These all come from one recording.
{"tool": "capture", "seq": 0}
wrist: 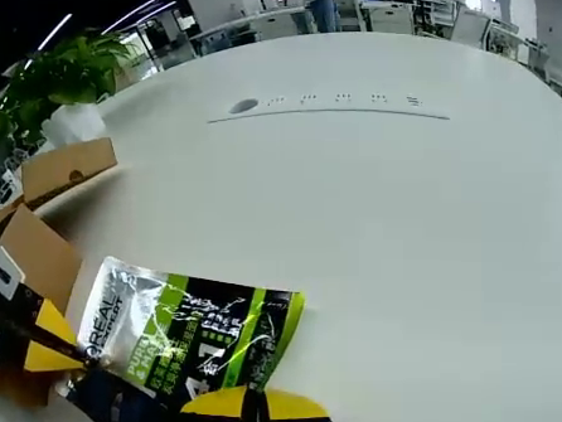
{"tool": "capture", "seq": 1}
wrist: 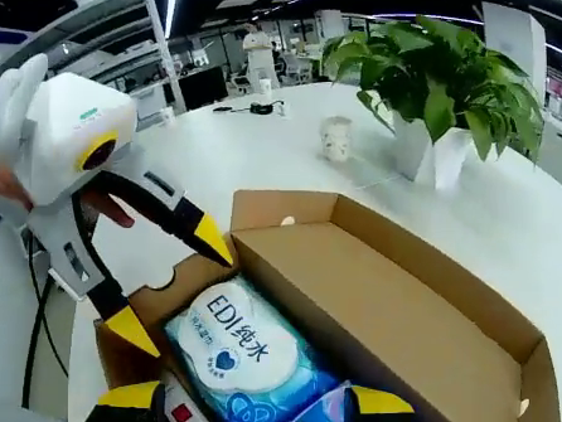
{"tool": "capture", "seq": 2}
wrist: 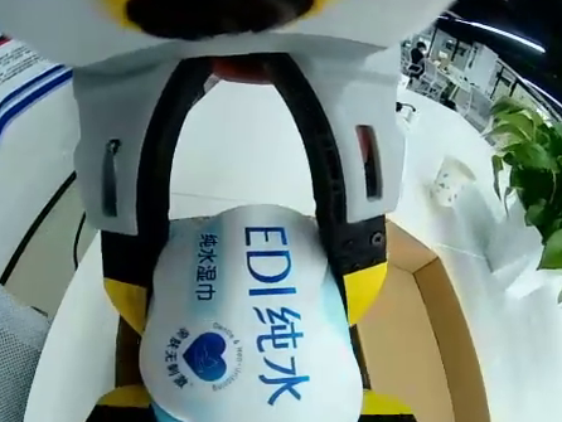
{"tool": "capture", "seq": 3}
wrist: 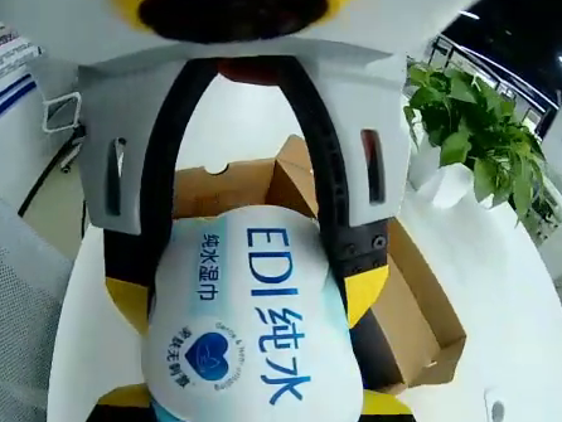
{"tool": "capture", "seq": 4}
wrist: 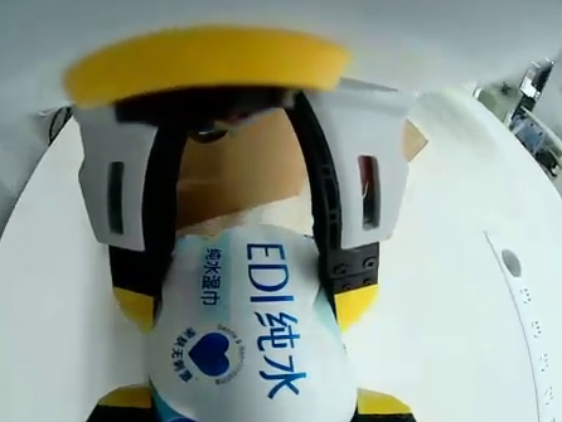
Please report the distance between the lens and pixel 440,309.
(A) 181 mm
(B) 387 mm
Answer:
(A) 181 mm
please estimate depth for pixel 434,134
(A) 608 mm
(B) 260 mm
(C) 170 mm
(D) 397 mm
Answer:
(D) 397 mm
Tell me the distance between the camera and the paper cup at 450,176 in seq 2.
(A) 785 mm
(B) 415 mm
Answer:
(B) 415 mm
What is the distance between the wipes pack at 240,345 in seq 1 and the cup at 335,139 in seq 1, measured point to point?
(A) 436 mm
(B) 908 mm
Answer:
(A) 436 mm
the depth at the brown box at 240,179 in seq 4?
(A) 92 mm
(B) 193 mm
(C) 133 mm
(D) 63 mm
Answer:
(B) 193 mm
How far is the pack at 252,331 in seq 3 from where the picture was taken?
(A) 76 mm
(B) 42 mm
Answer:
(A) 76 mm
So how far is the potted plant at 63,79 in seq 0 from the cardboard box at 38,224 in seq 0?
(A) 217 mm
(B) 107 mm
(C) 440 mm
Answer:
(C) 440 mm
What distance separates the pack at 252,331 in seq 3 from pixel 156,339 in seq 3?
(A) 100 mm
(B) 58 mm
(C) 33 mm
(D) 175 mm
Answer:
(C) 33 mm
